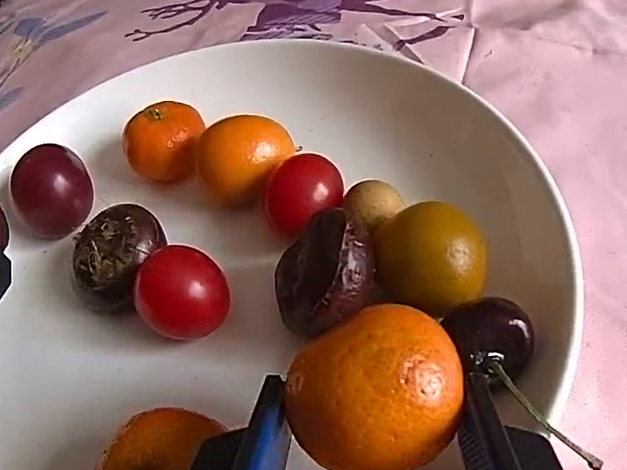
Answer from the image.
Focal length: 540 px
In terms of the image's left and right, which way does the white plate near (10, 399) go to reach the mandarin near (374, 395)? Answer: Right
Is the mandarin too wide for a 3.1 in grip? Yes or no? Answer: No
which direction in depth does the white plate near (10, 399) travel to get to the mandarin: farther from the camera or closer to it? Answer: Closer
